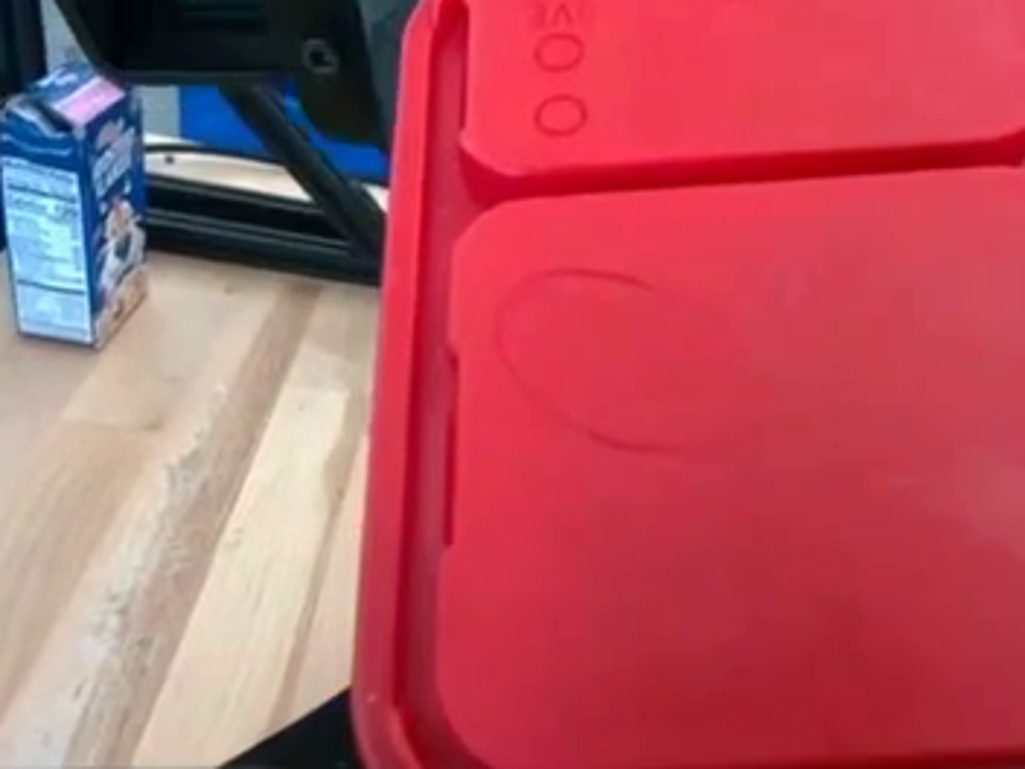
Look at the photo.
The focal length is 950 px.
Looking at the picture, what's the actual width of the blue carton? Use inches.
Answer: For the blue carton, the width is 2.7 inches.
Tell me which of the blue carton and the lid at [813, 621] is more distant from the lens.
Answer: Of the blue carton and the lid at [813, 621], the more distant from the viewpoint is the blue carton.
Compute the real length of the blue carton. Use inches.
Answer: Based on the photo, the length of the blue carton is estimated at 5.4 inches.
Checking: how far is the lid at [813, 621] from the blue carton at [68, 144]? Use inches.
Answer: The vector from the lid at [813, 621] to the blue carton at [68, 144] has a length of 19.4 inches.
